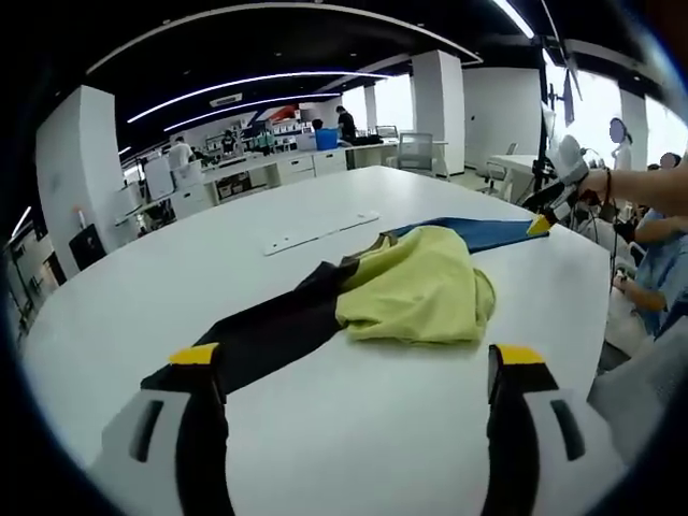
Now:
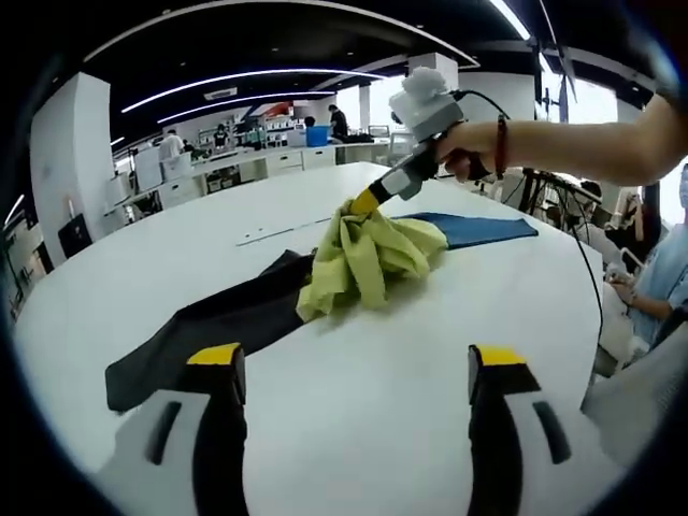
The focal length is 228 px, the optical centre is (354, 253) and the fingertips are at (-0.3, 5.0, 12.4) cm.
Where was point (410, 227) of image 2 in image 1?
[431, 234]
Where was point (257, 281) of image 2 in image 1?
[296, 292]
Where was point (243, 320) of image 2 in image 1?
[281, 330]
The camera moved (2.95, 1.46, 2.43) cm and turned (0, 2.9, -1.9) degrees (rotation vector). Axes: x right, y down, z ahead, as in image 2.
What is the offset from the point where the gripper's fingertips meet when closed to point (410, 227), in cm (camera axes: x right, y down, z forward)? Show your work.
Same point in image 1: (431, 234)
Lens distortion: too large to triangulate
Estimated depth ~ 34.9 cm
Right of the camera ~ 8.8 cm
Down from the camera ~ -4.1 cm
Offset = (right, down, depth) - fingertips = (8.8, -4.1, 34.9) - (-0.3, 5.0, 12.4) = (9.1, -9.1, 22.5) cm
Would closing now pinch that exact spot? no
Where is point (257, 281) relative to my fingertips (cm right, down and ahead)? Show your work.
Same point in image 1: (296, 292)
Lens distortion: too large to triangulate
Estimated depth ~ 27.0 cm
Right of the camera ~ -12.3 cm
Down from the camera ~ 3.5 cm
Offset = (right, down, depth) - fingertips = (-12.3, 3.5, 27.0) - (-0.3, 5.0, 12.4) = (-12.0, -1.5, 14.6) cm
Would closing now pinch that exact spot? no
